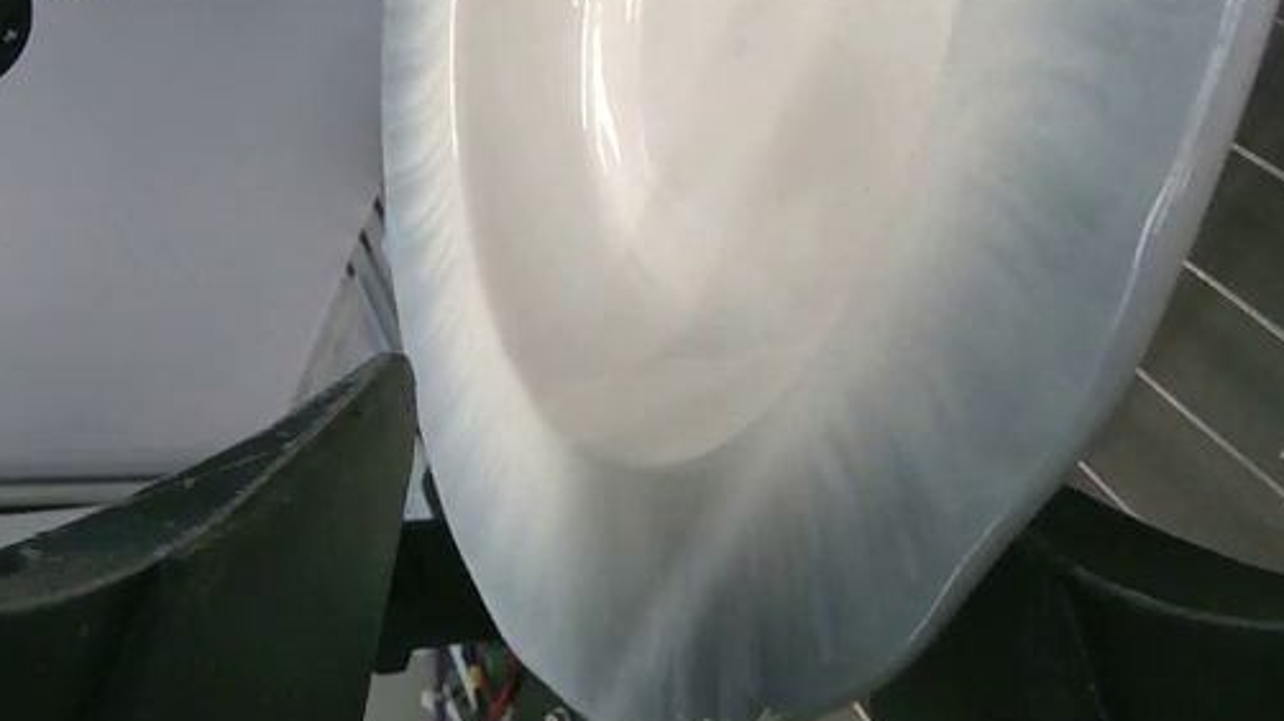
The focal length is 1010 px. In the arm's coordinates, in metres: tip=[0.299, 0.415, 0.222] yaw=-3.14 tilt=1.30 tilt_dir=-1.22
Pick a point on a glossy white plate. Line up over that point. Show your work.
Glossy white plate: pixel (817, 80)
Spot straight below the gripper: (619, 371)
Offset right in the picture: about 0.032 m
Offset up in the picture: about 0.038 m
Picture right, in the arm's axes = (cos(yaw), sin(yaw)) = (cos(-3.14), sin(-3.14)) = (-1.000, -0.002)
Picture up, in the arm's axes = (-sin(yaw), cos(yaw)) = (0.002, -1.000)
Move = offset right * picture right + offset up * picture up = 0.032 * (-1.000, -0.002) + 0.038 * (0.002, -1.000) = (-0.032, -0.038) m
Target = tip + move = (0.299, 0.415) + (-0.032, -0.038) = (0.267, 0.377) m
Length of the move = sqrt((-0.032)^2 + (-0.038)^2) = 0.050 m
Lined up already (within 0.02 m)? 0.050 >= 0.02, so no
